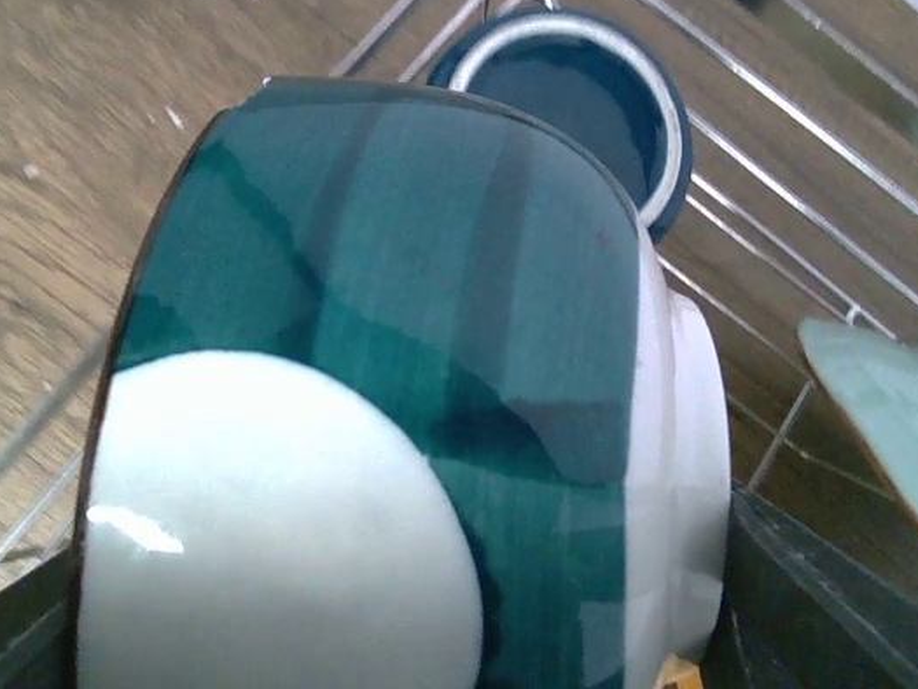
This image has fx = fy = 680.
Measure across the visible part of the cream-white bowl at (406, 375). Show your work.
Physical span ≈ 6.6 cm
Opposite edges: (100, 383), (721, 383)
Span in pixels = 721 − 100 = 621 px
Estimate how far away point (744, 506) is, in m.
0.080
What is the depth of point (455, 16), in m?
0.316
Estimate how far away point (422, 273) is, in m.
0.064
